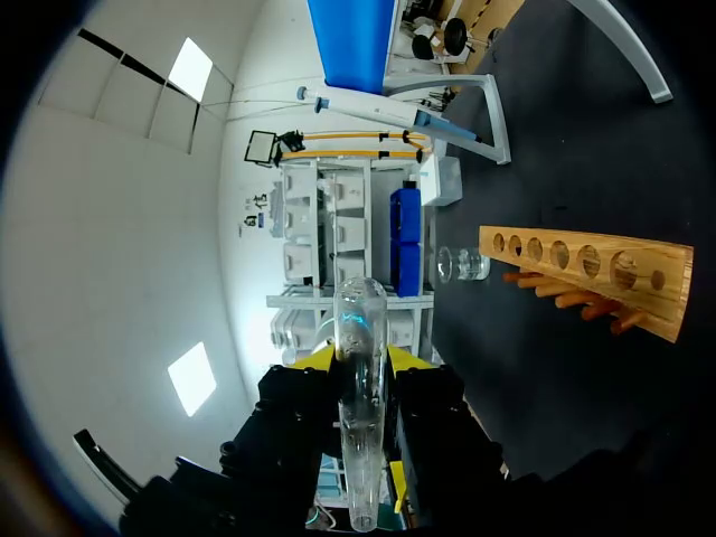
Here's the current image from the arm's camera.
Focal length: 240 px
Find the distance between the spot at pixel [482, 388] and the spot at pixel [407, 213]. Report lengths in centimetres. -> 148.6 centimetres
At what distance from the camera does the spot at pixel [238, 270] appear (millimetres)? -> 2412 millimetres
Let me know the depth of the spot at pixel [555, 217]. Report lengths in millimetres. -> 206 millimetres
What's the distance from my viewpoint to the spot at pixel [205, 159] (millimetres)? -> 1946 millimetres
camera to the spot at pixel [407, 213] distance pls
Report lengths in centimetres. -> 171.9 centimetres
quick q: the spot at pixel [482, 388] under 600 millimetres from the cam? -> Yes
